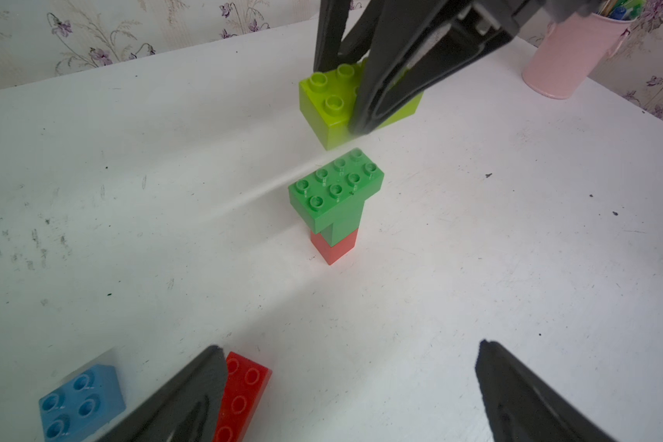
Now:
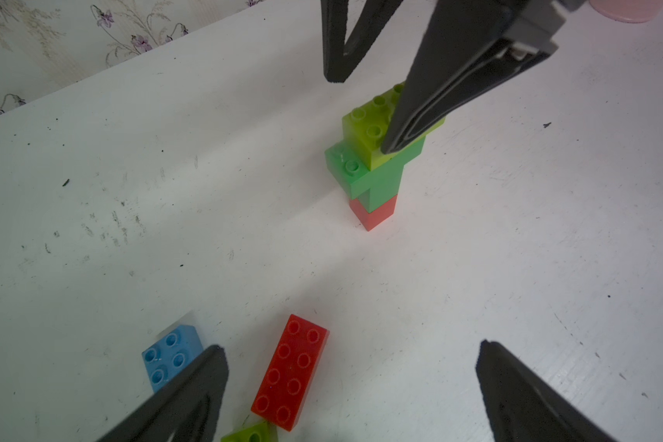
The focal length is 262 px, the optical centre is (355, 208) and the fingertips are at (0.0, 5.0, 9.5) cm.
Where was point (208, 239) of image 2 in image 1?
[146, 266]
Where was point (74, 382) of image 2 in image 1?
out of view
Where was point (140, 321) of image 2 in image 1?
[45, 360]
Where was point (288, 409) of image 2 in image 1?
out of view
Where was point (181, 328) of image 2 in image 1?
[96, 369]
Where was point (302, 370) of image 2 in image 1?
[236, 415]
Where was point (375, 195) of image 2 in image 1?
[337, 229]
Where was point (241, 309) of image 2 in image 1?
[174, 345]
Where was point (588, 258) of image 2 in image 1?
[522, 298]
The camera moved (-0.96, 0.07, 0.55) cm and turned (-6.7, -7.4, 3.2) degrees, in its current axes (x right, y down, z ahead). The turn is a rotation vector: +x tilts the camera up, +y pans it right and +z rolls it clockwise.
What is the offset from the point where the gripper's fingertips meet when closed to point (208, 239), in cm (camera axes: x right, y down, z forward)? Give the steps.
In image 1: (146, 266)
Lens distortion: small
With the camera's turn undone = (146, 266) rotated by (6.7, 7.4, -3.2) degrees = (202, 240)
Parallax in x = 202 - 208 = -6 px, too small to triangulate
Depth ≈ 25.5 cm
Right of the camera ≈ -14.4 cm
Down from the camera ≈ 2.8 cm
From the fingertips = (right, down, depth) - fingertips = (-14.4, 2.8, 25.5) - (0.0, 5.0, 9.5) = (-14.4, -2.2, 16.0) cm
Would closing now pinch that exact spot? no
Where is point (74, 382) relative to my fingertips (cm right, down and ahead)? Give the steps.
In image 1: out of view, so can't triangulate
Depth ≈ 20.7 cm
Right of the camera ≈ -22.4 cm
Down from the camera ≈ 12.9 cm
From the fingertips = (right, down, depth) - fingertips = (-22.4, 12.9, 20.7) - (0.0, 5.0, 9.5) = (-22.4, 7.9, 11.2) cm
Would closing now pinch that exact spot? no
